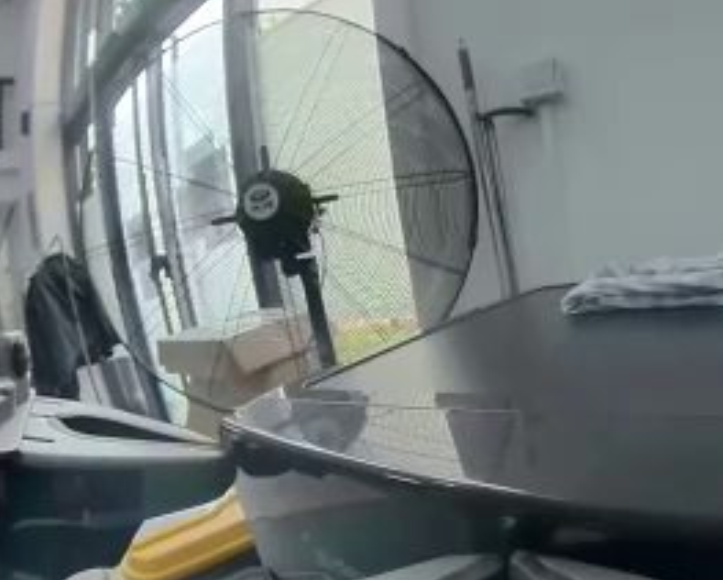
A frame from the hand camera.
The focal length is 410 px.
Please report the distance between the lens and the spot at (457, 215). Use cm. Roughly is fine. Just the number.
88

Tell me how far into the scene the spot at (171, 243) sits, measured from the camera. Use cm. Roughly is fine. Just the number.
238

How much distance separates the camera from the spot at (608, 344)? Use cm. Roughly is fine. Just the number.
19

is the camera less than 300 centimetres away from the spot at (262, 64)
yep

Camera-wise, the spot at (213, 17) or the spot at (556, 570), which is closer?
spot at (556, 570)

